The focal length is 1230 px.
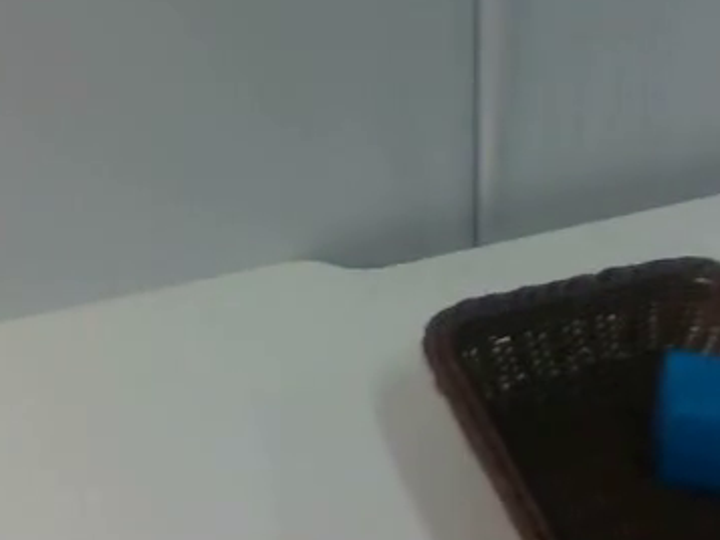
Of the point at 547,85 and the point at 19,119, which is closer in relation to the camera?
the point at 19,119

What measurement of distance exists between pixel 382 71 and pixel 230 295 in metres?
0.178

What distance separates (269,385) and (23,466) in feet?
0.494

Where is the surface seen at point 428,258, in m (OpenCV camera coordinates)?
(0.049, -0.008, 0.883)

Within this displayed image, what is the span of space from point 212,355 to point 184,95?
6.37 inches

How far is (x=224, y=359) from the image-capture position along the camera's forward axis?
76.8 cm

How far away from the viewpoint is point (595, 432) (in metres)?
0.685

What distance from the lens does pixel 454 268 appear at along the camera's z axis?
0.835 metres

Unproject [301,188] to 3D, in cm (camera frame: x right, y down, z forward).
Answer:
(-3.9, -5.4, 81.6)

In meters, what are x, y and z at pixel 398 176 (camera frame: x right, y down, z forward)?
(0.026, -0.063, 0.834)

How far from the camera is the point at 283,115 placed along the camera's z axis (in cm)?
77.7

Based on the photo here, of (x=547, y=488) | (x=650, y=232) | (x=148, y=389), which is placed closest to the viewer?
(x=547, y=488)

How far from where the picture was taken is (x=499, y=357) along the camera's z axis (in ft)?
2.271

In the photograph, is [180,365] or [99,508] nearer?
[99,508]

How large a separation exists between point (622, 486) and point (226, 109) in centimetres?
32.5

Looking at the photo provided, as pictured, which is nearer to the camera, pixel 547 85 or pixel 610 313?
pixel 610 313

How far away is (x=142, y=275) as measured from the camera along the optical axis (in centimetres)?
81.6

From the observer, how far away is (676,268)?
71.1 cm

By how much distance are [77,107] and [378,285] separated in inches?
8.99

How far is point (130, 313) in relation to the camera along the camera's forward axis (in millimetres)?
810

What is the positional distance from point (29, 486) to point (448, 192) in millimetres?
346

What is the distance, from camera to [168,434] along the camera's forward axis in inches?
28.15

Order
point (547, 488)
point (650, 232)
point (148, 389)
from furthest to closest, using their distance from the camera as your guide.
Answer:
point (650, 232), point (148, 389), point (547, 488)
